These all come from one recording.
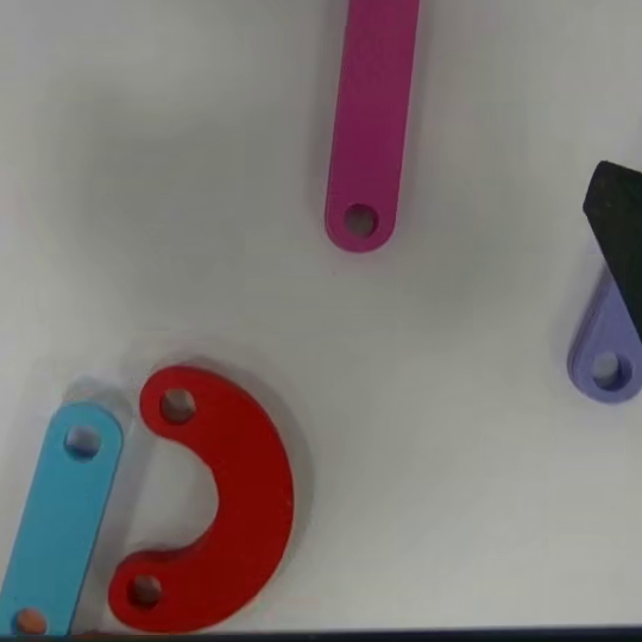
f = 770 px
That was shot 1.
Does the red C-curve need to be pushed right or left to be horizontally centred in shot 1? right
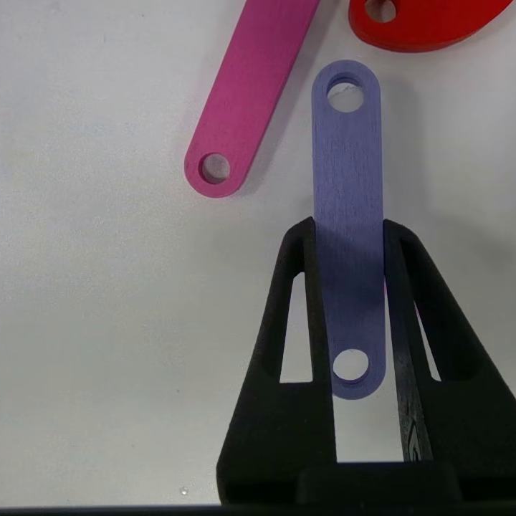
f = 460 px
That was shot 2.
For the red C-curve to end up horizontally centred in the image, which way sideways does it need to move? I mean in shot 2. left
